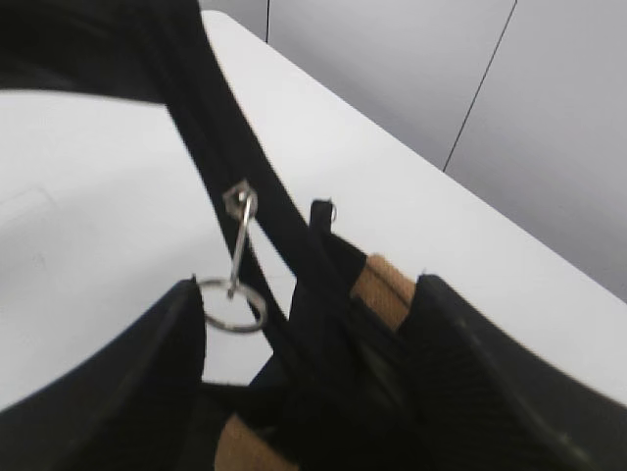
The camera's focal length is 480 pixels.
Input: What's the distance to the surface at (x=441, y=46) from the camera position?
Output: 52.9cm
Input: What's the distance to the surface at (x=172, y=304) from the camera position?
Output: 10.2cm
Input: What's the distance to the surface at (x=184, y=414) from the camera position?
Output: 10.3cm
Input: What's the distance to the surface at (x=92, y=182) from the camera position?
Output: 44.0cm
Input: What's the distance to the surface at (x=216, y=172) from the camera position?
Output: 12.7cm
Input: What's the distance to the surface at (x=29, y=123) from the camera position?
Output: 48.4cm
